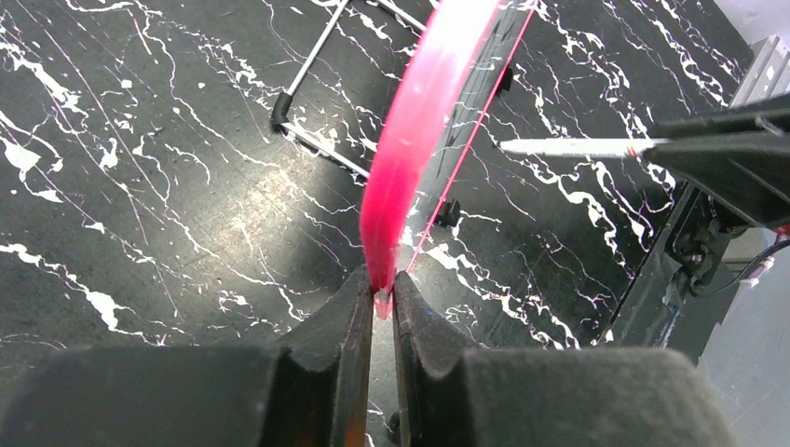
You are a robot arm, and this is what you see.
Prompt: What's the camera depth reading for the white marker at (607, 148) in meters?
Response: 0.245 meters from the camera.

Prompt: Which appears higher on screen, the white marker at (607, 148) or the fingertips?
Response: The white marker at (607, 148) is higher in the photo.

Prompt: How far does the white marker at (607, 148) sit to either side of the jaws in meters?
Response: My estimate is 0.137 meters right.

